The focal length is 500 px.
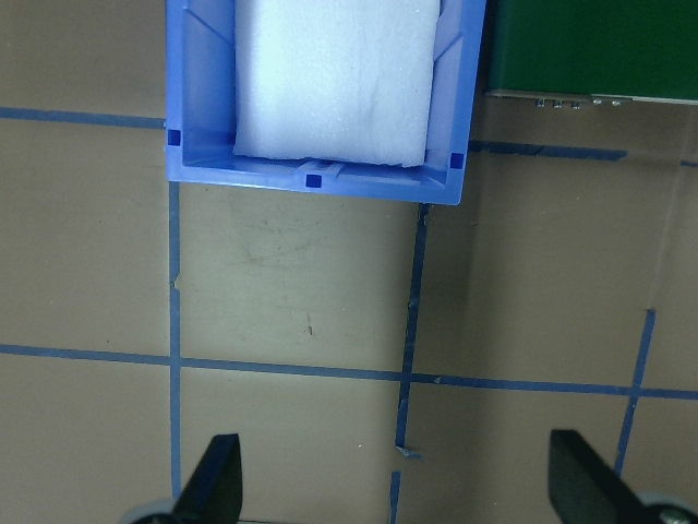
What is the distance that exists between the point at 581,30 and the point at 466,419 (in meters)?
0.376

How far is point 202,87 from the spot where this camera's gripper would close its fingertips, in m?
0.294

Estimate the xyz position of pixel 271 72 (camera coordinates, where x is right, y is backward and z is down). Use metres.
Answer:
(-0.070, -0.425, -0.159)

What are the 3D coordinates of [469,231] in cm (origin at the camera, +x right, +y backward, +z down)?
(11.0, -48.1, -2.8)

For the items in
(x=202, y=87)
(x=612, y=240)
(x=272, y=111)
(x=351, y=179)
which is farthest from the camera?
(x=612, y=240)

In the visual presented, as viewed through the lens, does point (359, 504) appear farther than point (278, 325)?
Yes

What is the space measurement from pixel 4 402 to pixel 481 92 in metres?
0.569

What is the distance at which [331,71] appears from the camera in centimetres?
42.5

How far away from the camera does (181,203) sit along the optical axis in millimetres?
475

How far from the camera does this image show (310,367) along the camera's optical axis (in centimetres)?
51.4

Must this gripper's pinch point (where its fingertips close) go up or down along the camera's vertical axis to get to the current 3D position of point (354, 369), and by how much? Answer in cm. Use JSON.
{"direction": "down", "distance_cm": 5.2}

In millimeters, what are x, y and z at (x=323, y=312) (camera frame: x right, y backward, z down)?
(-30, -500, 51)

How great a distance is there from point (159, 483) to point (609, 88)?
1.891 ft

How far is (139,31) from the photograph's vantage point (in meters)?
0.439

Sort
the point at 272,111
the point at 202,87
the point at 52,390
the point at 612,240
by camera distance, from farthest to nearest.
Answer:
the point at 52,390, the point at 612,240, the point at 272,111, the point at 202,87

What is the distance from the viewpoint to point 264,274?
1.611 ft

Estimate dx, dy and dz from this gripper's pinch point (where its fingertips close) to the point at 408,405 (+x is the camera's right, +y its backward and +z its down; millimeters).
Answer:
(45, -364, 92)

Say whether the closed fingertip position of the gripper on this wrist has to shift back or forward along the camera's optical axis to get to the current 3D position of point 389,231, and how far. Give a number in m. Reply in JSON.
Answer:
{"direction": "forward", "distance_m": 0.321}

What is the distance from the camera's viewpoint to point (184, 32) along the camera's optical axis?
1.055 ft

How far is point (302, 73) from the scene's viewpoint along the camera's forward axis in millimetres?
425

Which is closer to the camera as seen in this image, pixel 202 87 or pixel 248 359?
pixel 202 87

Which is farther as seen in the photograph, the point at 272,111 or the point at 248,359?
the point at 248,359

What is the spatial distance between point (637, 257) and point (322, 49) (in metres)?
0.353

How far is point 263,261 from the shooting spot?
0.488 m

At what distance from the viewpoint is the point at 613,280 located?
49.3cm

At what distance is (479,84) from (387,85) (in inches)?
3.35

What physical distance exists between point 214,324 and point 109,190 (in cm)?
16.1
